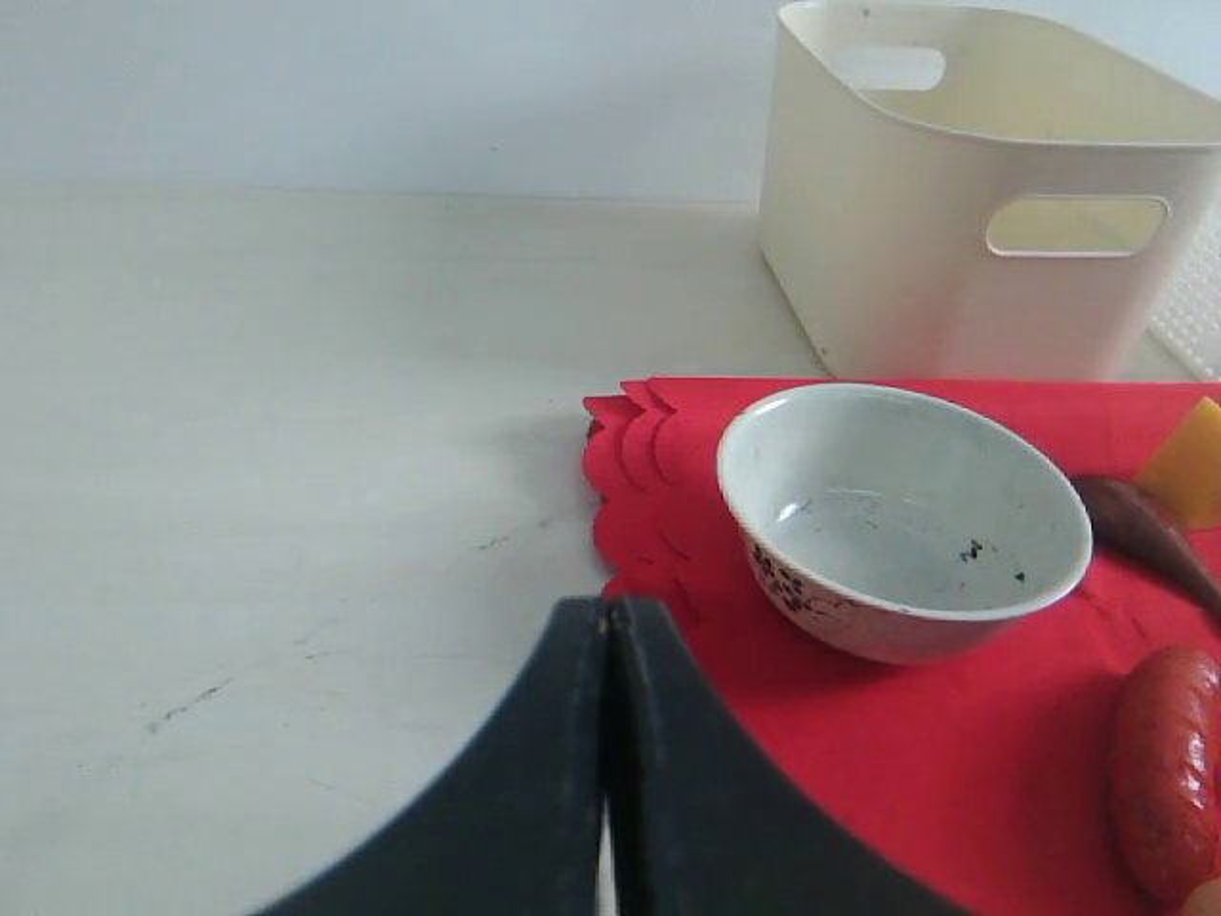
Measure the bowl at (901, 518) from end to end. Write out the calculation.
True span ≈ 11.3 cm
Edges: (752, 569), (1040, 452)
Span in the image = sqrt((1040 - 752)^2 + (569 - 452)^2) = 311 px
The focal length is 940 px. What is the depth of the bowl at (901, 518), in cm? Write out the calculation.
Distance from the camera = focal length * true span / span in the image = 940 * 11.3 / 311 = 34.2 cm
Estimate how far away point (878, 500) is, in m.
0.38
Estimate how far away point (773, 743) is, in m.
0.30
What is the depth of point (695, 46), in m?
0.62
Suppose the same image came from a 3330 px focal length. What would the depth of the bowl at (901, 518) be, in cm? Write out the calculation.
Distance from the camera = focal length * true span / span in the image = 3330 * 11.3 / 311 = 121.0 cm
